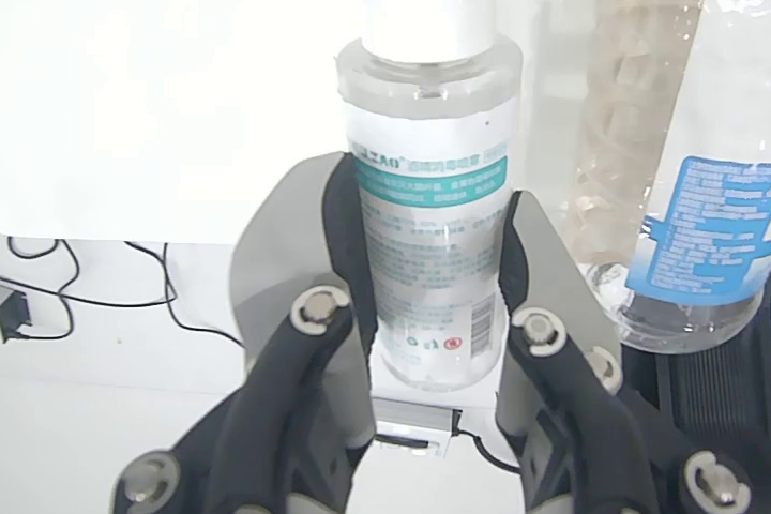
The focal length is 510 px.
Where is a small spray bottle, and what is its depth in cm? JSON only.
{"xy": [428, 76], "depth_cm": 9.9}
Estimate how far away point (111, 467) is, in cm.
158.0
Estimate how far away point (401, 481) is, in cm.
152.3
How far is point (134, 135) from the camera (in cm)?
20.2
